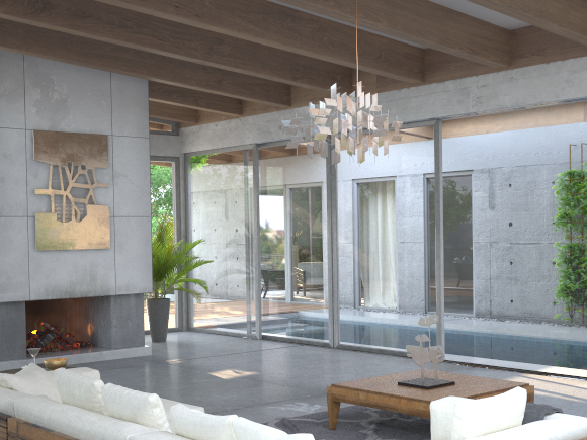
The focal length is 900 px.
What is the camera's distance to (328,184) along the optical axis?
1152 cm

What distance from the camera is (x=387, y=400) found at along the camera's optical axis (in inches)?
241

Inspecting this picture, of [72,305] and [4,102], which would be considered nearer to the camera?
[4,102]

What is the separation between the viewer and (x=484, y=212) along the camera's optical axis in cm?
1474

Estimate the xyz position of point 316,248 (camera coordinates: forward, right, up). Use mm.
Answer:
(11724, 300, -372)

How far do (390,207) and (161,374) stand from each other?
332 centimetres

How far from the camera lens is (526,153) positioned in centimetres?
1410

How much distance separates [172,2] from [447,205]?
27.9 ft

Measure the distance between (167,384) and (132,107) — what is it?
3.77 m

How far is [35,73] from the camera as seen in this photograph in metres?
10.3

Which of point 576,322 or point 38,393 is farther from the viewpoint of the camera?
point 576,322

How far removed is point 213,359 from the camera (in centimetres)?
1060

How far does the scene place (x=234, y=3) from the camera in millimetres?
8398

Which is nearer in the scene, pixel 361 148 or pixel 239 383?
pixel 361 148

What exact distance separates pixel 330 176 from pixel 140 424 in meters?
7.21

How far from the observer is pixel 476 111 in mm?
9502

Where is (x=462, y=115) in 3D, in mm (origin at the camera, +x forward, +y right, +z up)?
(9756, 1837, 1135)

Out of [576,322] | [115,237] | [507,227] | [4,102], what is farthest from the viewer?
[507,227]

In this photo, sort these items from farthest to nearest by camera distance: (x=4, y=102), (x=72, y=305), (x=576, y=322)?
(x=576, y=322) > (x=72, y=305) > (x=4, y=102)

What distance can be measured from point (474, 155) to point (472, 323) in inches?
113

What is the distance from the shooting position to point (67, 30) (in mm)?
8683

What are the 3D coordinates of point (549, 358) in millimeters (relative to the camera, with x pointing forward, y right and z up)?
(10476, 3036, -1646)

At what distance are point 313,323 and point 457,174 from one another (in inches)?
188
